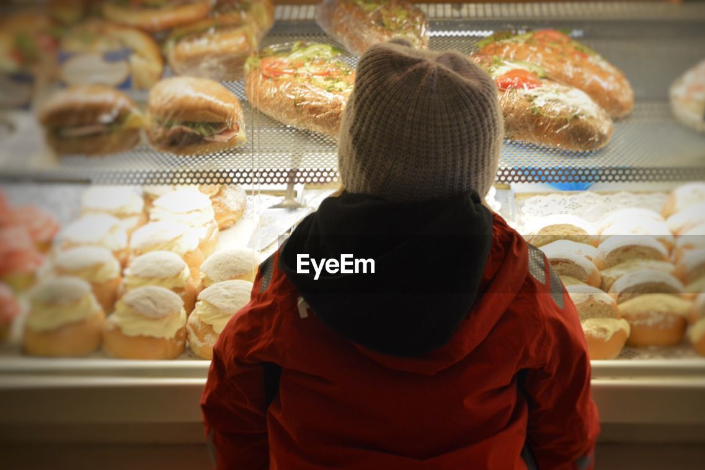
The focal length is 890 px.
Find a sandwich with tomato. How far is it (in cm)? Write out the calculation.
Pixel: (564, 64)
Edges: (493, 34), (632, 94)
Span in the image = sqrt((632 - 493)^2 + (94 - 34)^2) = 151 px
Physical span ≈ 20.5 cm
Distance = focal length * physical span / span in the image = 890 * 20.5 / 151 = 120.8 cm
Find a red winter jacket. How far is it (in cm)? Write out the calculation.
Pixel: (405, 408)
Edges: (208, 431), (589, 386)
Span in the image = sqrt((589 - 208)^2 + (431 - 386)^2) = 384 px
Physical span ≈ 41.1 cm
Distance = focal length * physical span / span in the image = 890 * 41.1 / 384 = 95.3 cm
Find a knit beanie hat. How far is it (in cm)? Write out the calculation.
Pixel: (419, 126)
Edges: (340, 131), (501, 121)
Span in the image = sqrt((501 - 340)^2 + (131 - 121)^2) = 161 px
Physical span ≈ 15.7 cm
Distance = focal length * physical span / span in the image = 890 * 15.7 / 161 = 86.8 cm
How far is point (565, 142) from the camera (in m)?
1.12
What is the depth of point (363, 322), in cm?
88.4
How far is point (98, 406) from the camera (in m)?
1.17
